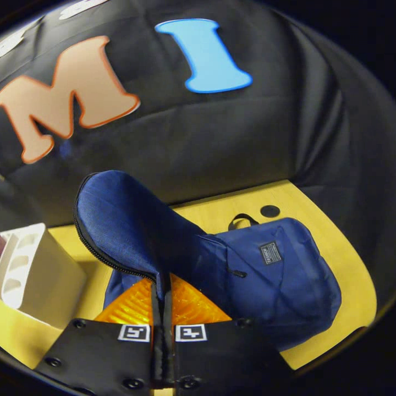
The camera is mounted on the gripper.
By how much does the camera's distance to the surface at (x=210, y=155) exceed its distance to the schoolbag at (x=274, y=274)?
Estimated 22.0cm.
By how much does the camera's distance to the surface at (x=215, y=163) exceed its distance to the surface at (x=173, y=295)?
Estimated 39.7cm.
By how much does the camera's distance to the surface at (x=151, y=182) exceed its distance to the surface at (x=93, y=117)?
Estimated 17.0cm.
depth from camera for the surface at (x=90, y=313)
I'd estimate 25.5cm.
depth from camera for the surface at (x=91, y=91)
28.8cm or so.
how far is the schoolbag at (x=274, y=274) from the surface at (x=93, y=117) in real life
About 53.6cm apart.
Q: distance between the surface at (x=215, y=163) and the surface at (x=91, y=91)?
About 39.6cm.
